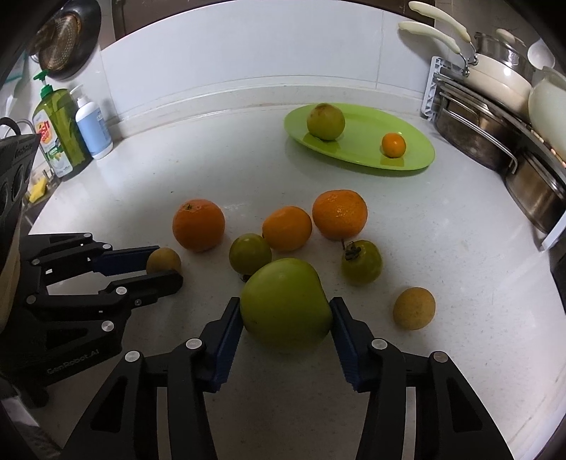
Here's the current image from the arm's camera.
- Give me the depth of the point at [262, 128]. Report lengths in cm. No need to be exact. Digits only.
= 30
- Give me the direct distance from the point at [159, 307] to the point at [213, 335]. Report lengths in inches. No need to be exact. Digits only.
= 3
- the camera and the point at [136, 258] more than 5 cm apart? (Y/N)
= Y
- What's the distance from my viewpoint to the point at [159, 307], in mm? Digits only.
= 134
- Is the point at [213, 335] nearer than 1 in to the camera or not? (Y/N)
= N
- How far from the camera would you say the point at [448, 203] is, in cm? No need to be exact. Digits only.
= 19
